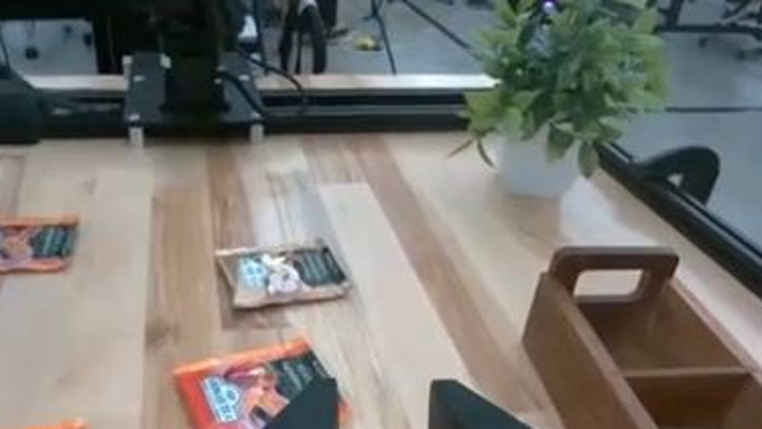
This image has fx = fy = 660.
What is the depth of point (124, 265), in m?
0.431
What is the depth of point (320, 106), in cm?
65.5
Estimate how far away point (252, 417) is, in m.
0.321
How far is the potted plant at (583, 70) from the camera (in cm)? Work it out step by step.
Real span ≈ 14.1 cm
Edges: (468, 130), (652, 35)
Apparent span = √((652 - 468)² + (130 - 35)²) = 207 px
Distance from the camera = focal length × real span / apparent span = 660 × 14.1 / 207 = 45.0 cm
